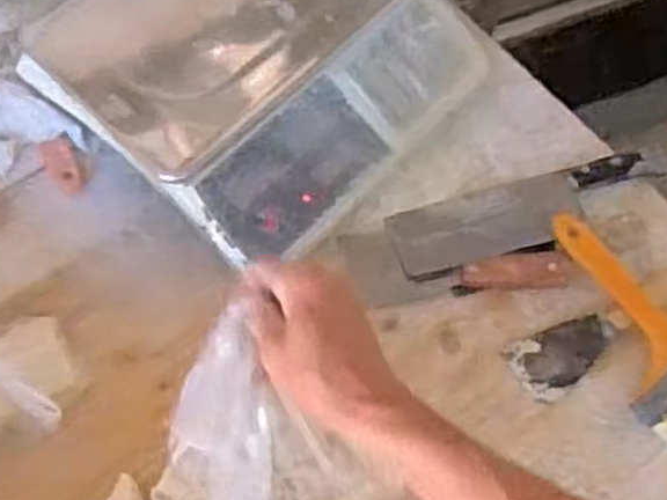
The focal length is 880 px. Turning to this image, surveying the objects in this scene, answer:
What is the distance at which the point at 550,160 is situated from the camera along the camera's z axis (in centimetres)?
86.4

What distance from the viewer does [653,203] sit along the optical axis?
852mm

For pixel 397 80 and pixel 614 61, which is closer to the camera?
pixel 397 80

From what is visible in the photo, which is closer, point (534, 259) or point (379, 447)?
point (379, 447)

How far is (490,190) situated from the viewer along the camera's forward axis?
2.767 feet

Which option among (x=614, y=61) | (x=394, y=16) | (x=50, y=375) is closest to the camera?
(x=50, y=375)

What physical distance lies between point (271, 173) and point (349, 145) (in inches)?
3.03

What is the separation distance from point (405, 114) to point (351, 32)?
0.298 ft

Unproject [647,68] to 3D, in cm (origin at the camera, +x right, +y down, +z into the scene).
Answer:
(57.0, -33.1, 165.5)

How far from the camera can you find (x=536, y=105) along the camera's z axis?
88.5 centimetres

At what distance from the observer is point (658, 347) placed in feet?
2.483

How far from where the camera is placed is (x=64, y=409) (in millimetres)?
716

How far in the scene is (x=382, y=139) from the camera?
80.6 cm

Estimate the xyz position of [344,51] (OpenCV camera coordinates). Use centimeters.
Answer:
(0.9, -17.8, 78.7)

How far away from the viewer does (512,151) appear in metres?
0.856

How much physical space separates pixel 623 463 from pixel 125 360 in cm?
41.1

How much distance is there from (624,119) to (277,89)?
3.612 ft

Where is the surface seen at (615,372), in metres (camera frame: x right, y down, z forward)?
(0.230, 0.100, 0.754)

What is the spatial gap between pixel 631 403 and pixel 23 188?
22.42 inches

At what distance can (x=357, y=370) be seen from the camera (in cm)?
50.7

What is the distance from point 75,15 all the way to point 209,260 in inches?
10.15

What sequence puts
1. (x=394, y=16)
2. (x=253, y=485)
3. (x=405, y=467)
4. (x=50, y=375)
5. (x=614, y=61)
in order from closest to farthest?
(x=405, y=467), (x=253, y=485), (x=50, y=375), (x=394, y=16), (x=614, y=61)

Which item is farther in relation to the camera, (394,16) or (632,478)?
(394,16)
